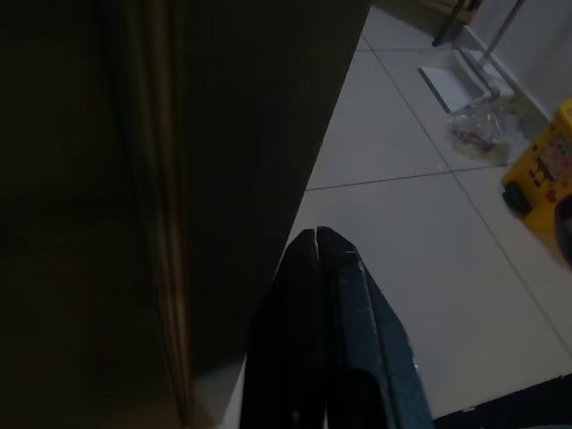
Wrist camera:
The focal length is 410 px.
Which is at a greater distance from the camera, the spot at <459, 129> or the spot at <369, 328>?
The spot at <459, 129>
Please tell me the depth of the spot at <505, 146> as seen from the camera. [m]
Approximately 1.23 metres
What is the true 3D distance from the spot at <505, 146> to the spot at <479, 145>? [m]
Approximately 0.08 metres
